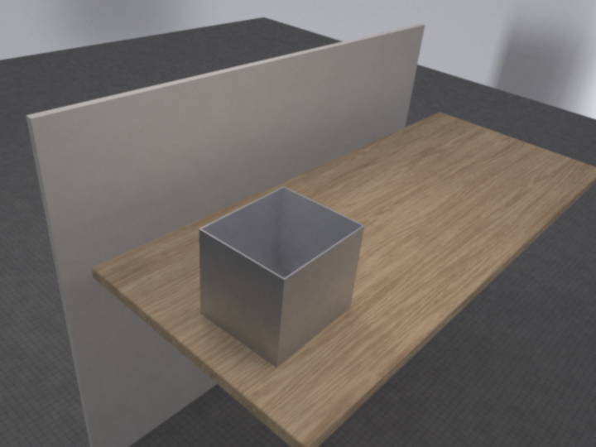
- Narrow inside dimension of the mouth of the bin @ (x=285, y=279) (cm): 19.8
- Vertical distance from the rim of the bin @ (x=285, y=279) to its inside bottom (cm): 20.1
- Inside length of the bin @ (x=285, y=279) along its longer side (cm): 22.7
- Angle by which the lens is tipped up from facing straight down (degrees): 57
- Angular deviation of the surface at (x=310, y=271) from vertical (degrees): 0
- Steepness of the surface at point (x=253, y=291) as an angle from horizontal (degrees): 90
